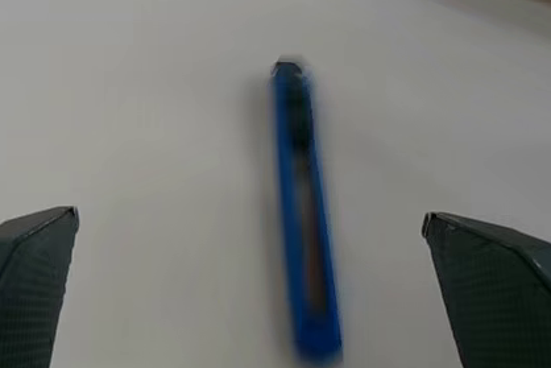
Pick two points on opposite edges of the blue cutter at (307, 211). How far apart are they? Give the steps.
Real size ≈ 1.4 cm
Edges: (282, 214), (324, 210)
Size in the image = √((324 - 282)² + (214 - 210)²) = 42 px
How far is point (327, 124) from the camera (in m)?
0.19
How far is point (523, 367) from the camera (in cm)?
7.1
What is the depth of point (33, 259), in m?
0.08
